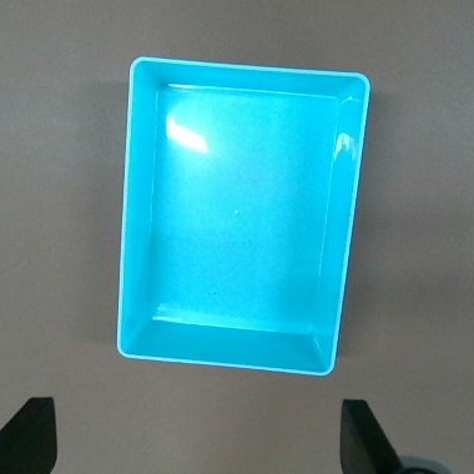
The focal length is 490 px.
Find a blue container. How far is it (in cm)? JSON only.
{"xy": [242, 161], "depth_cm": 59.4}
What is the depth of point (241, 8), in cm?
56.3
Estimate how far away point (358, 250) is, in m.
0.61
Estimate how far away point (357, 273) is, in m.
0.61
